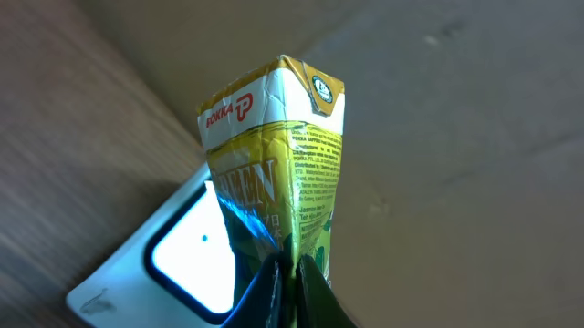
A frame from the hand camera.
Can you tell how far point (364, 285) is from the camera? [centimetres]
33.1 cm
Distance, point (175, 172) to the scanner at (178, 260)? [centimetres]
11.6 cm
Is the scanner at (178, 260) less than 32 cm away from where the picture was taken? Write 1 for yes and 0 for no.
1
Please report the distance between the lens and point (316, 207). [centimetres]
9.9 cm
i need the depth for point (51, 229)
[centimetres]
19.3 cm
Which one is less deep in the scene, point (175, 172) or point (430, 106)?
Point (430, 106)
Quick sanity check: point (32, 199) more than 10 cm out from the camera? Write 1 for yes and 0 for no.
1
Between point (364, 285) and point (316, 207), how far is it? [centimetres]
27.3 cm
